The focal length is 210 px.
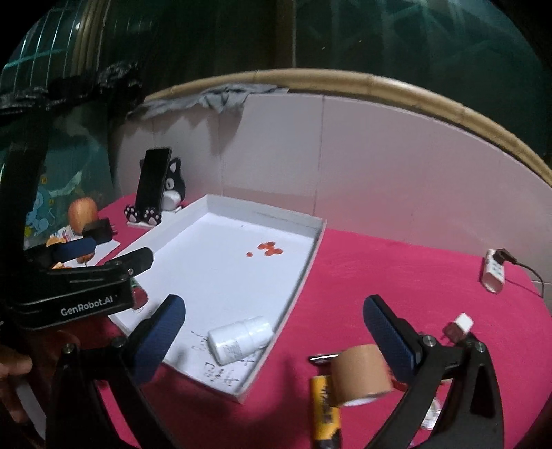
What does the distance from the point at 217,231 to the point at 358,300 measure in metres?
0.271

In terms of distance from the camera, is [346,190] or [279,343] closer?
[279,343]

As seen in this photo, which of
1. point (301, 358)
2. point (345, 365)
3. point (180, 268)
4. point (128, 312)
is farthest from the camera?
point (180, 268)

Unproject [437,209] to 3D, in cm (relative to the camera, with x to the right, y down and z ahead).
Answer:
(31.8, -4.6, 32.2)

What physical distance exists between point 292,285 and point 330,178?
0.206m

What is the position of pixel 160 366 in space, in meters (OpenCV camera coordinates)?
(-0.120, 0.141, 0.168)

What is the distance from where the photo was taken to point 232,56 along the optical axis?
1.442ft

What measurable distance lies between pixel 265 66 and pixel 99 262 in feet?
1.869

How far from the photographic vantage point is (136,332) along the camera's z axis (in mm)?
69

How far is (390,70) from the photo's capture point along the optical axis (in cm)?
35.9

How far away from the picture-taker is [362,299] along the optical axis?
0.260m

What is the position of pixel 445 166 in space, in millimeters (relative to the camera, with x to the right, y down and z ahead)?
(314, -123, 280)

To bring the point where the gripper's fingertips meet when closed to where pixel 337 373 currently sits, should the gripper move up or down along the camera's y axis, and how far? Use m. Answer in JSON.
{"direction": "down", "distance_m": 0.085}

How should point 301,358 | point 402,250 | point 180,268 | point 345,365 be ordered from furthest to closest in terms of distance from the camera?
point 402,250 > point 180,268 > point 301,358 > point 345,365

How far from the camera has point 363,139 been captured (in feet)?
1.032

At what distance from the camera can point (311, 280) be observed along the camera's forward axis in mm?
294

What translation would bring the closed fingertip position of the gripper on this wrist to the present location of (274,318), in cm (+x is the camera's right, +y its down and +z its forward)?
(-0.1, 6.4, 10.7)

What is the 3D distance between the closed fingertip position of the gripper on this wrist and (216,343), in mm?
90

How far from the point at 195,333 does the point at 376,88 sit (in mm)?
467

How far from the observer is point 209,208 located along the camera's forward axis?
17.34 inches

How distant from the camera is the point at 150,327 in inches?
2.88

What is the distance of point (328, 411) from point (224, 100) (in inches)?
18.56

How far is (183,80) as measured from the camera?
514mm

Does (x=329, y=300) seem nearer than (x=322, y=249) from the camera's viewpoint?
Yes

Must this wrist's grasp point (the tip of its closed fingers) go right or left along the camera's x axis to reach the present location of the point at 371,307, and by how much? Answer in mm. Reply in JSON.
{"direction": "right", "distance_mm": 50}

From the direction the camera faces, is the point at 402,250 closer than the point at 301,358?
No

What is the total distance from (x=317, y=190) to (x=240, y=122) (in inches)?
7.69
